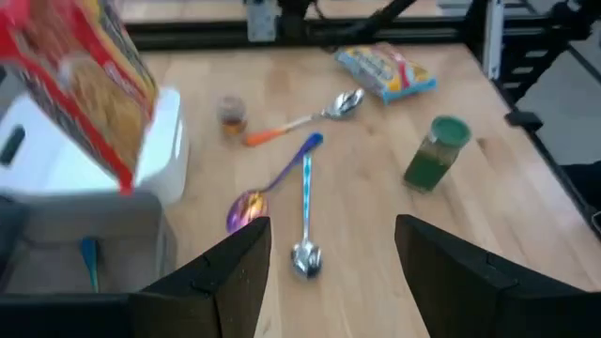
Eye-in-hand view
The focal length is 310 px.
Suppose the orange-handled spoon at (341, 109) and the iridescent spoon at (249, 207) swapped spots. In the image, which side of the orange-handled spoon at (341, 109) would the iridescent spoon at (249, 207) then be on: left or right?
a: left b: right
b
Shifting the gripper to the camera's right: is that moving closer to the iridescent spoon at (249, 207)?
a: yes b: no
b
